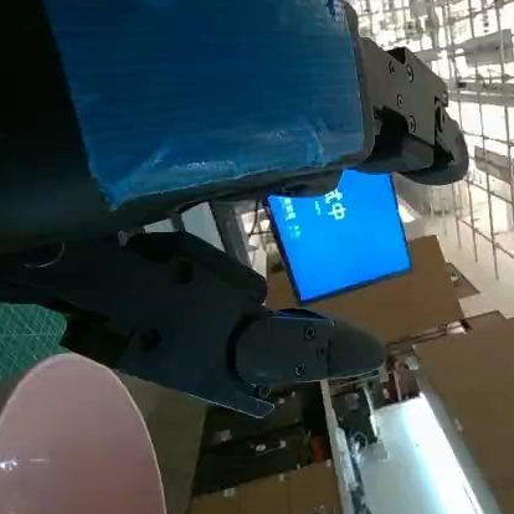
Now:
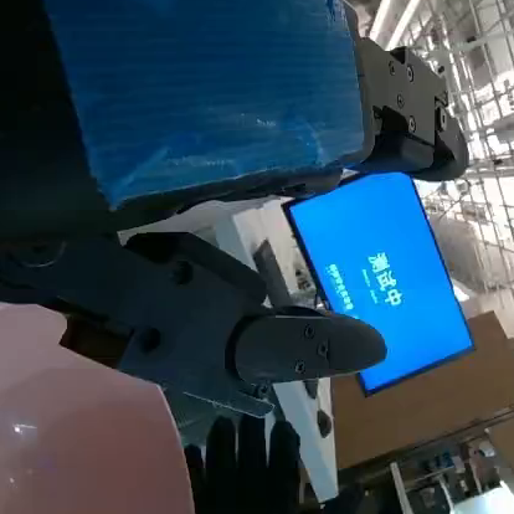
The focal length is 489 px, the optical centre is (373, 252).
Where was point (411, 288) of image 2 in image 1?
[357, 206]
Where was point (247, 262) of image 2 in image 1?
hidden
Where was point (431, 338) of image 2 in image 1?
[371, 256]
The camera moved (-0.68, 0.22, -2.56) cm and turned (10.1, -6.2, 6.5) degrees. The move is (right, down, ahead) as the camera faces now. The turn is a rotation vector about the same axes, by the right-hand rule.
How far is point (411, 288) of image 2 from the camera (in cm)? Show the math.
Same point in image 1: (357, 206)
Lens distortion: small
With the camera's turn undone = (357, 206) rotated by (-10.1, 6.2, -6.5) degrees = (410, 291)
Shift in y = 291 - 288 = 3 px, too small to triangulate
Estimated depth: about 131.9 cm
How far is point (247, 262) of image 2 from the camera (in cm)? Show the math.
Same point in image 1: hidden, so can't triangulate
Estimated depth: about 108.5 cm
